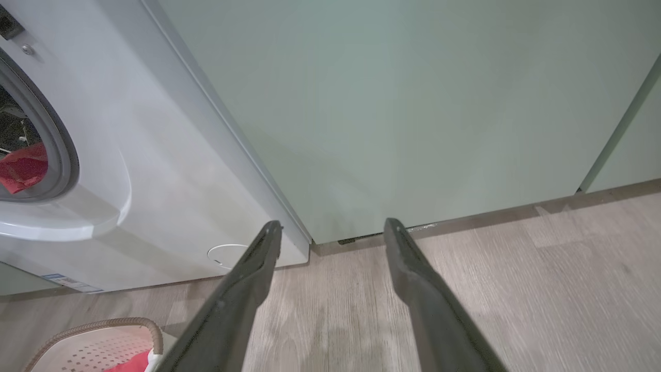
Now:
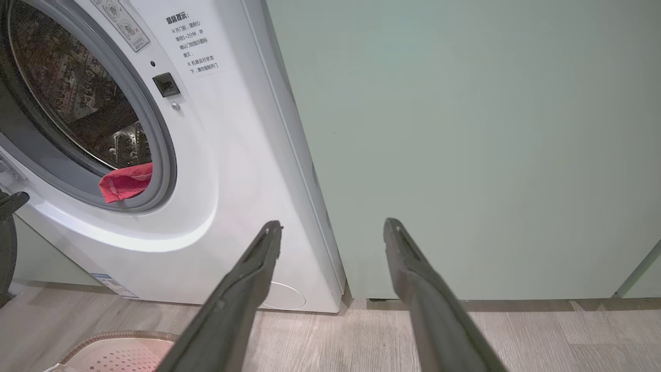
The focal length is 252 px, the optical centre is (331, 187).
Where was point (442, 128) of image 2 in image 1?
[357, 10]
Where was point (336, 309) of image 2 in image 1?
[306, 259]
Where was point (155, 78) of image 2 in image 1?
out of view
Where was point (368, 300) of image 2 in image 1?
[337, 244]
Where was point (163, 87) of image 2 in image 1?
[2, 24]
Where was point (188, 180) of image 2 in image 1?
[86, 147]
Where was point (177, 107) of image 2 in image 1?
[31, 51]
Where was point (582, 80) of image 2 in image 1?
out of view
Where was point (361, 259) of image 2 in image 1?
[312, 201]
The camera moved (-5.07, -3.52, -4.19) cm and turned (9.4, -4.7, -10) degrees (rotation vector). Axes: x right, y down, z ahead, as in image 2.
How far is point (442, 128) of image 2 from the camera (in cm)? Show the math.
Same point in image 1: (357, 10)
Lens distortion: small
Without the rotation = (357, 10) rotated by (-9.4, 4.7, 10) degrees = (399, 72)
Parallax in y = 72 - 128 = -56 px
Pixels from centre = 72 - 187 = -115 px
Depth = (focal length * move down - pixels from centre * move ahead) / parallax = (252 * (-3.52) - (-115) * (-4.19)) / (-56) = (-887.04 - 481.85) / (-56) = -1368.89 / (-56) = 24.4 cm
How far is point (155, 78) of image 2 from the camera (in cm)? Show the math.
Same point in image 1: out of view, so can't triangulate
Depth: about 25.4 cm
